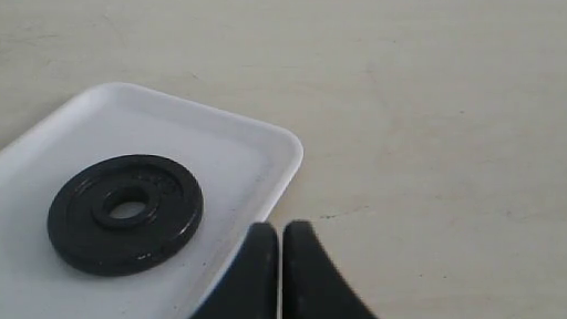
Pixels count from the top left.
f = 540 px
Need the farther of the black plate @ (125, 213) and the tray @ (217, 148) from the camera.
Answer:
The tray
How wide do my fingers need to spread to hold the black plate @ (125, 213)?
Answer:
9 centimetres
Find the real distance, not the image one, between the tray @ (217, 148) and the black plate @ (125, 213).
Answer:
8 centimetres
